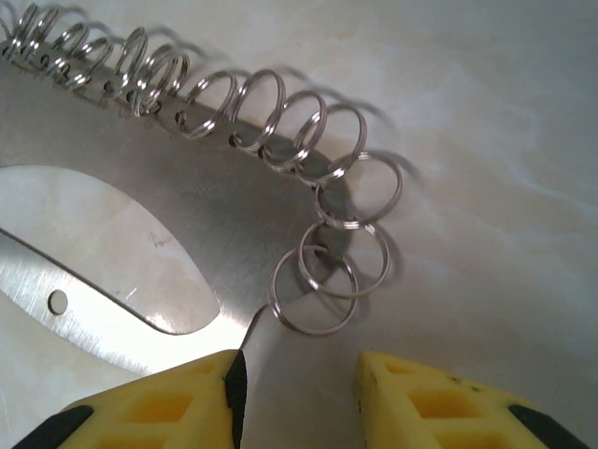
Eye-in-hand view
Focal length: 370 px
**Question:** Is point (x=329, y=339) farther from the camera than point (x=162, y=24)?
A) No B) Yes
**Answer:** A

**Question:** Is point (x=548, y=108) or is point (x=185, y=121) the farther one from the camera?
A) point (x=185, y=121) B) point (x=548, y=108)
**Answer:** A

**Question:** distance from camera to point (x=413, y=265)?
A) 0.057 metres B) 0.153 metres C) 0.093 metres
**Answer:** C

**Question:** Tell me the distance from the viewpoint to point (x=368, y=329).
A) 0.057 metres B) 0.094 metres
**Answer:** B

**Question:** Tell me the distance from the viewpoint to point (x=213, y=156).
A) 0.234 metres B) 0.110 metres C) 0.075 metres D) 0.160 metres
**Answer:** B

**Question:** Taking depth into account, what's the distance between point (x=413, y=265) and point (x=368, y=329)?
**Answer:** 0.020 metres

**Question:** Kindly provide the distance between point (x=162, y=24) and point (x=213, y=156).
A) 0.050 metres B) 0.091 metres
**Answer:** A

